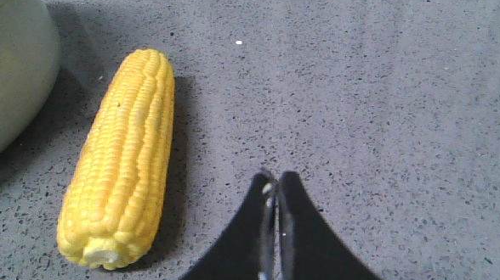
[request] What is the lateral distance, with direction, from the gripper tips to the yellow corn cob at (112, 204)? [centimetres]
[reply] 7.8 centimeters left.
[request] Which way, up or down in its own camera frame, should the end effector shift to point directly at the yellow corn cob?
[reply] Down.
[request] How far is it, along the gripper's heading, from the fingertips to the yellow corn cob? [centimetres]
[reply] 7.2 centimeters.
